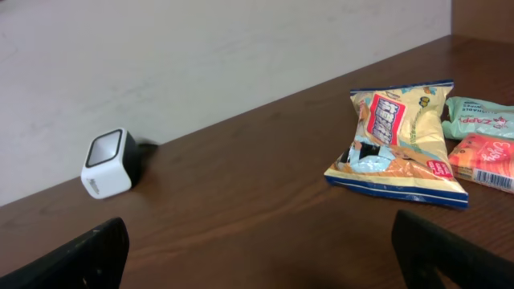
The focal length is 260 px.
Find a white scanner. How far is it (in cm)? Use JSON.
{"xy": [111, 163], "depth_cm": 46.1}
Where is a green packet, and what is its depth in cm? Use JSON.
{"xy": [483, 118], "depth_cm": 29.7}
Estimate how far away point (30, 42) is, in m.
0.485
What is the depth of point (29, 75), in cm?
51.1
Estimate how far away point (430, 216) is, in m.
0.252
